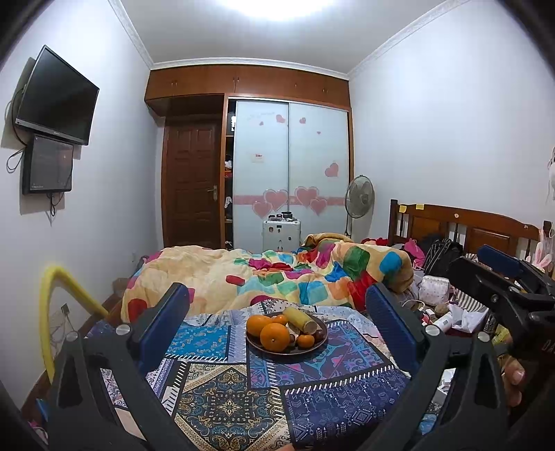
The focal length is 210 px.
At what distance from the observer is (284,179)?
2359 mm

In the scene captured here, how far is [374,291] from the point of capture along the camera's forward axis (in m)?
0.114

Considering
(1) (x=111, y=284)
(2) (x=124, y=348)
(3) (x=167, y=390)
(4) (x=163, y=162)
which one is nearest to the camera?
(2) (x=124, y=348)

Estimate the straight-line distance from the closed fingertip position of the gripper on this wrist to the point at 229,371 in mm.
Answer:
348

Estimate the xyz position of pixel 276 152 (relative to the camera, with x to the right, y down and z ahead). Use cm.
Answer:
(-2.4, -79.9, 230.7)

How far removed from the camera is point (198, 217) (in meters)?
2.801

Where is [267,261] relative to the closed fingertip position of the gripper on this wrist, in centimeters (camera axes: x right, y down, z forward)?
(-6.3, 19.3, 114.6)

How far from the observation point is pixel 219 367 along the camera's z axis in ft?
1.149

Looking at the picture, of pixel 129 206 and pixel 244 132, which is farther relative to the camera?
pixel 244 132

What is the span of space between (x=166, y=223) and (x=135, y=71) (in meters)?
2.066

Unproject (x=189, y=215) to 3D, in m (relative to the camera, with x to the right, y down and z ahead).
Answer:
(-1.235, -0.107, 2.779)

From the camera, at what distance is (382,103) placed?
1738 mm

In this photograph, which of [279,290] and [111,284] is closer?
[279,290]

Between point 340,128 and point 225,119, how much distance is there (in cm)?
137.3

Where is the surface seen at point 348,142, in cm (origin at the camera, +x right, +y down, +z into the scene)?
(87.8, -101.4, 242.9)

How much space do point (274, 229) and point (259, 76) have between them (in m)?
1.810

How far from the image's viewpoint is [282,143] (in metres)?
2.303

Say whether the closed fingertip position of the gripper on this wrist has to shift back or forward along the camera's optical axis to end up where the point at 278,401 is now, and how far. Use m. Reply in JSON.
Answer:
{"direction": "forward", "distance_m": 0.135}

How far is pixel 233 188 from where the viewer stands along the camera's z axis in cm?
228.6

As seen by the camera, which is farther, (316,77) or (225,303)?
(316,77)

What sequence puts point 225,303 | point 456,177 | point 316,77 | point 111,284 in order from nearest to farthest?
point 225,303 < point 456,177 < point 111,284 < point 316,77

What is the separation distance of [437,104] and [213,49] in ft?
7.526

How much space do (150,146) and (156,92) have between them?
75.1 centimetres

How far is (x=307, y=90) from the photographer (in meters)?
2.220

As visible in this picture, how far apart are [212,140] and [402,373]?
3.032 meters

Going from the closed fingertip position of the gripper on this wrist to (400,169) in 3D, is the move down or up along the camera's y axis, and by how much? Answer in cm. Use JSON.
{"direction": "up", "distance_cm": 51.7}

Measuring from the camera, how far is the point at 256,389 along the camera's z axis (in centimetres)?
29.5
